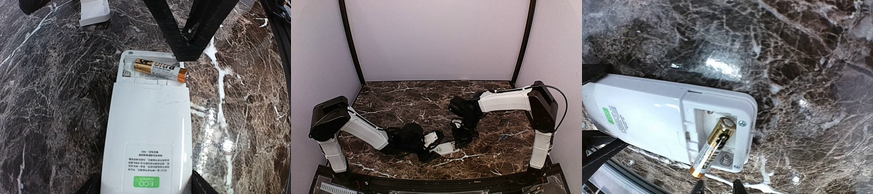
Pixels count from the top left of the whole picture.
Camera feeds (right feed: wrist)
Operator: Is moving up or moving down in the wrist cam view what aims the gripper at the remote at column 647, row 118?
Robot: up
Operator: Relative to the gripper, how far over to the left or right is the remote at column 647, row 118 in cm?
Robot: 4.2 to the left
Operator: what's the forward distance to the remote at column 647, row 118 from the fingertips along the tool axis
[cm] Digits only.
Robot: 1.9
